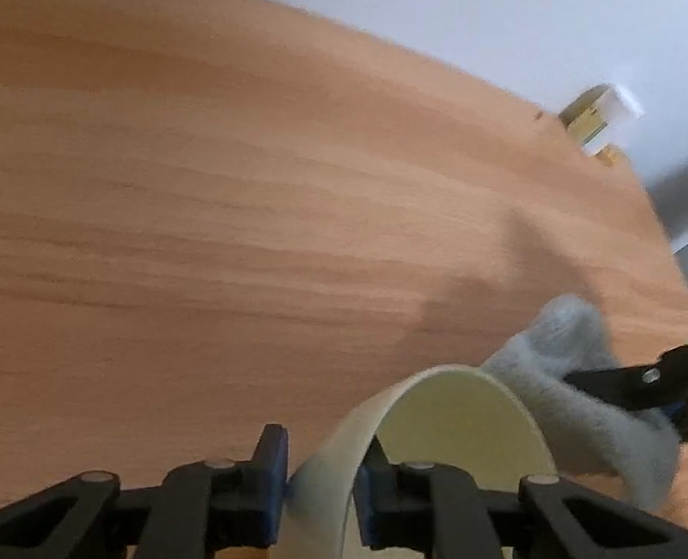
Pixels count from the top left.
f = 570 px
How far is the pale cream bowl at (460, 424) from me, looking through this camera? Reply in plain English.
Estimated at 16.7 centimetres.

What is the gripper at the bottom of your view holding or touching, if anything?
Its jaws are on either side of the wall of a pale cream, bowl-like container.

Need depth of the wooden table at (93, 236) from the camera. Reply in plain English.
20.1 centimetres or so.

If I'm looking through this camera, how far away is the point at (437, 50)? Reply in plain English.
Somewhere near 41.5 centimetres.

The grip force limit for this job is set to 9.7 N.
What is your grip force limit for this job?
The grip force limit for this job is 9.7 N.

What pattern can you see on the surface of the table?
The table has a wood grain pattern of light and darker brown streaks.

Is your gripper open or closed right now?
Partly open, around a rim

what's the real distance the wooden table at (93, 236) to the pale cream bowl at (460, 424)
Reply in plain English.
Around 15.0 centimetres.

